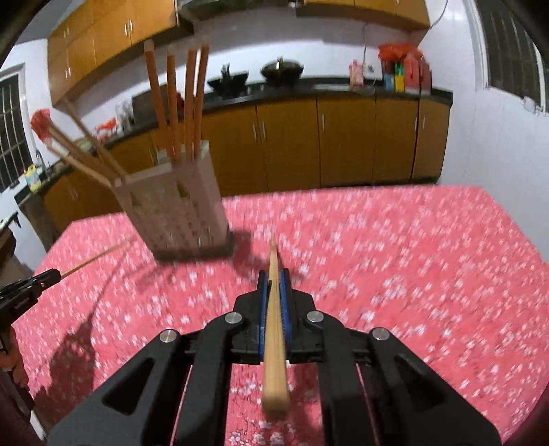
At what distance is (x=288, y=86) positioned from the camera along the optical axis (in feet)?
4.173

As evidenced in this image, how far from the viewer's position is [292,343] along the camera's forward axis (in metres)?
0.066

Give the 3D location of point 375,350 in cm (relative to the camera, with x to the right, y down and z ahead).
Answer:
(3.4, 4.3, 5.6)

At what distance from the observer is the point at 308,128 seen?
1240mm

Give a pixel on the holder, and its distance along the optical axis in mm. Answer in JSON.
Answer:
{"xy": [178, 212], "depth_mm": 237}

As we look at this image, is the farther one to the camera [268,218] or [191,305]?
[268,218]

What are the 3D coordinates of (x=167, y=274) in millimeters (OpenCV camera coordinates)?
(-150, 73, 265)

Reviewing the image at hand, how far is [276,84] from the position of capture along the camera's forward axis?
1.272 m

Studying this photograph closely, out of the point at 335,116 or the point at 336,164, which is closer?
the point at 335,116

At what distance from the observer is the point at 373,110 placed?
3.763 feet

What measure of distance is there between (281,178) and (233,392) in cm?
139.4

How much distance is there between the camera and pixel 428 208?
317mm

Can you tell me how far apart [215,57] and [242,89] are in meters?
0.513

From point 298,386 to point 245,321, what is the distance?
0.128m

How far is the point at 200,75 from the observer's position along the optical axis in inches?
5.17

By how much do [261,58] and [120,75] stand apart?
1.393 m

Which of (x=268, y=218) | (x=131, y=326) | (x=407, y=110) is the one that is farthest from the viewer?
(x=407, y=110)

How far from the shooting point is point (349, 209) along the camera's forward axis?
13.34 inches
